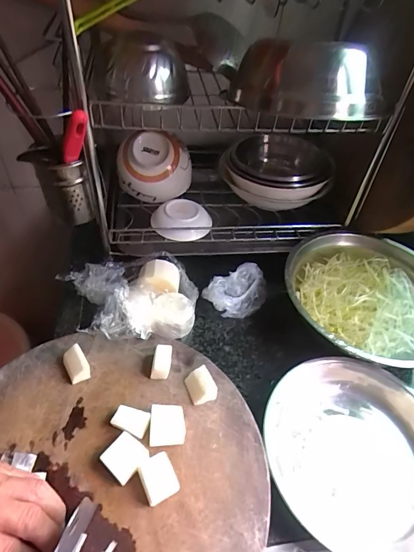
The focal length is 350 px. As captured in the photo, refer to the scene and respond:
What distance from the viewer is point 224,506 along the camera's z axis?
1.038ft

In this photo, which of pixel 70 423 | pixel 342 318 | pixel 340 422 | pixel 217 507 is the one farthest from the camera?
pixel 342 318

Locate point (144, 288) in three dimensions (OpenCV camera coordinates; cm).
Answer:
(-8.2, 1.6, 46.4)

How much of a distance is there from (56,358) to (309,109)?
1.254ft

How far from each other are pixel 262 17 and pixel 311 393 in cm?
47.4

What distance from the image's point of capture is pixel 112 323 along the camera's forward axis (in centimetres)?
41.8

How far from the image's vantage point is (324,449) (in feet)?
1.317

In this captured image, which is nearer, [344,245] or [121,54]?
[121,54]

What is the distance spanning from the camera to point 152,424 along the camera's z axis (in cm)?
35.1

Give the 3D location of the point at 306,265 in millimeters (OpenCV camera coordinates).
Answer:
(150, -16, 533)

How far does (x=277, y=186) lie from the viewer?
0.539 m

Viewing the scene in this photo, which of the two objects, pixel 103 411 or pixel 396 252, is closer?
pixel 103 411

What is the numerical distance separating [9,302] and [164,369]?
710 mm

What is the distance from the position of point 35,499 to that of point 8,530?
2.3cm

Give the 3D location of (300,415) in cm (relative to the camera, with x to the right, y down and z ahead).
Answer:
(11.0, 16.4, 41.6)

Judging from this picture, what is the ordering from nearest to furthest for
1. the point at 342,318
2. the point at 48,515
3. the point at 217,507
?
the point at 48,515 < the point at 217,507 < the point at 342,318

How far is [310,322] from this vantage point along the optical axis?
435 mm

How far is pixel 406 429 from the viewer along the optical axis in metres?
0.408

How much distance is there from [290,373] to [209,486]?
0.504 feet

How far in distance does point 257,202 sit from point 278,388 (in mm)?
308

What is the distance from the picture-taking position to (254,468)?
341mm

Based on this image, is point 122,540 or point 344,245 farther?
point 344,245

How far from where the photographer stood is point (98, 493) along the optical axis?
0.315 metres
